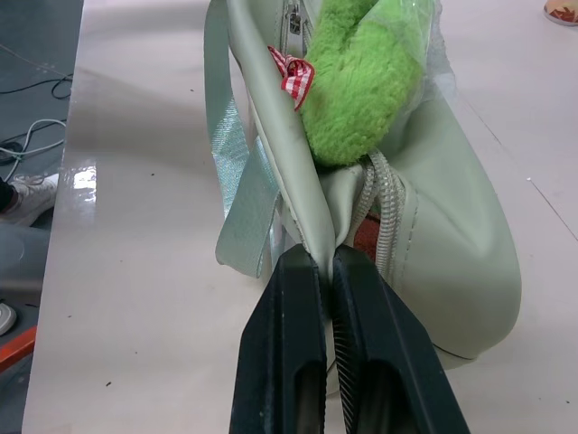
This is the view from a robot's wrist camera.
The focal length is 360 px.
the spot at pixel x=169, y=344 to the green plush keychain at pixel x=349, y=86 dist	181 mm
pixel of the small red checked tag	x=293, y=73
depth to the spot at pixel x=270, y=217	127 mm
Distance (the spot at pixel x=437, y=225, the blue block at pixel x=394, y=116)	not visible
